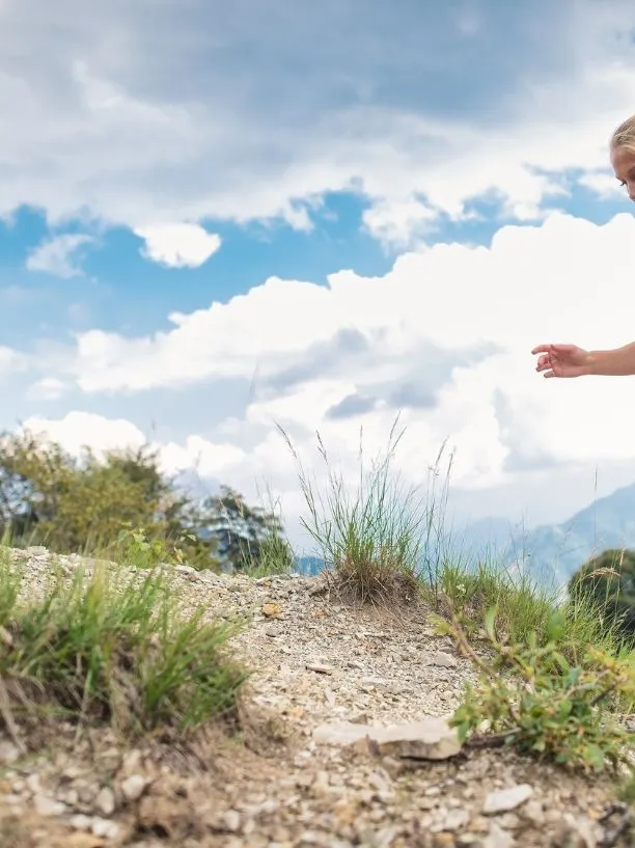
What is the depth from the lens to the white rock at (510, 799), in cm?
251.2
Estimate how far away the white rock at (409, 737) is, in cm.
280.5
